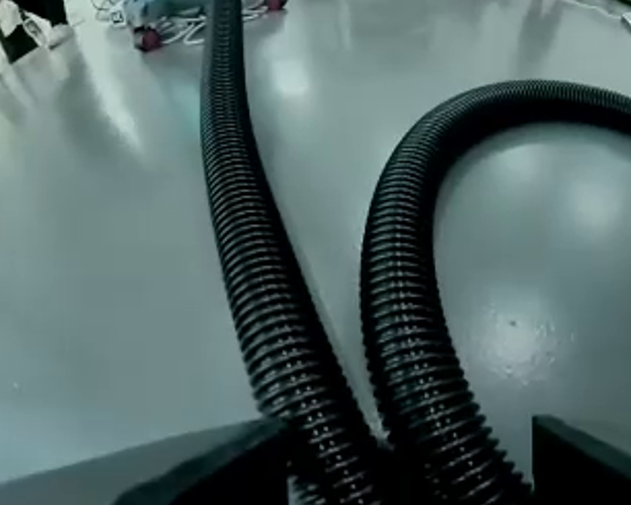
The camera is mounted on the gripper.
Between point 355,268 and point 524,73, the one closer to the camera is point 355,268.
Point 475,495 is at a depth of 8.1 centimetres.
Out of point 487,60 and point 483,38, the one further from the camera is point 483,38.
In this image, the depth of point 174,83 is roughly 44.4 centimetres.
